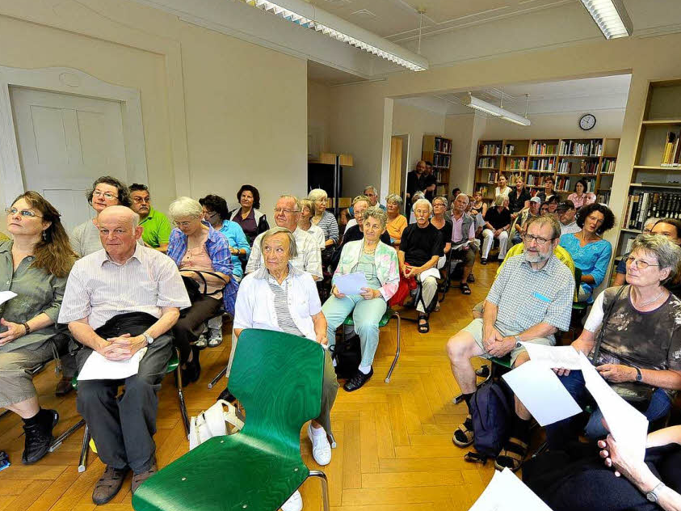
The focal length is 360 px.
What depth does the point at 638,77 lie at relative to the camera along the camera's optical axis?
12.8 feet

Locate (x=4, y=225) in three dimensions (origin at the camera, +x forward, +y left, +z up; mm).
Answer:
(3582, 3205, 287)

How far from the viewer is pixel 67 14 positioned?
140 inches

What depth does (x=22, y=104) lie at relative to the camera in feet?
11.8

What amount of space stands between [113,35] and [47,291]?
314 cm

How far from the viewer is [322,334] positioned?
2.06 meters

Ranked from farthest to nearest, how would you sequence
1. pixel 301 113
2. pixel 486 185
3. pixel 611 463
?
pixel 486 185, pixel 301 113, pixel 611 463

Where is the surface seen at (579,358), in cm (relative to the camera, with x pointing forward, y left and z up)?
(134, -93, -40)

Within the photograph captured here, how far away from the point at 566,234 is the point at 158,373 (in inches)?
139

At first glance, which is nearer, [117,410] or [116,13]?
[117,410]

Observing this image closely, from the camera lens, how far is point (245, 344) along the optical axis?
1.60 meters

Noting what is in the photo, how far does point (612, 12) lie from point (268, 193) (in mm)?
4411

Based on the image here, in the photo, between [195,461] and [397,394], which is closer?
[195,461]

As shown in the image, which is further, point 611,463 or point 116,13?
point 116,13

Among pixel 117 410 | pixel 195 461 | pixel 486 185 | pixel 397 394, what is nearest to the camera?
pixel 195 461

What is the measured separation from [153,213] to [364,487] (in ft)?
9.44

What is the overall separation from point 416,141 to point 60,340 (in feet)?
26.5

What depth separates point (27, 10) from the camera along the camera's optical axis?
3350mm

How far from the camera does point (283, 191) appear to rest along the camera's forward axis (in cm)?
573

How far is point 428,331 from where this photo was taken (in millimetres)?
3588

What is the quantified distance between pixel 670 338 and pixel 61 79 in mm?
5191

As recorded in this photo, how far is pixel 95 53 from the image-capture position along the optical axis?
151 inches

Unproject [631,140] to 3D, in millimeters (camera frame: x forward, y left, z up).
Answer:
(3893, -3270, 1292)
